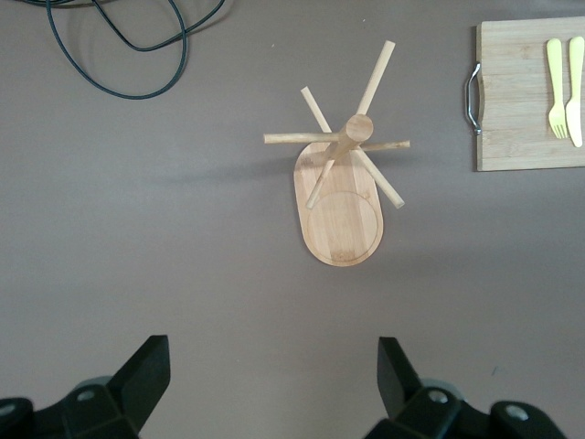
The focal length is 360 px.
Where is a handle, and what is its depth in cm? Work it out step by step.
Pixel: (553, 46)
Opposite edges: (554, 38), (555, 103)
Apparent size = √((555 − 554)² + (103 − 38)²) = 65 px
Physical size ≈ 10.1 cm
Distance from the camera = focal length × physical size / apparent size = 360 × 10.1 / 65 = 55.9 cm
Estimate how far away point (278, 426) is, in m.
0.64
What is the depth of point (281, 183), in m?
0.60
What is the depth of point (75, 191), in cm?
60.3
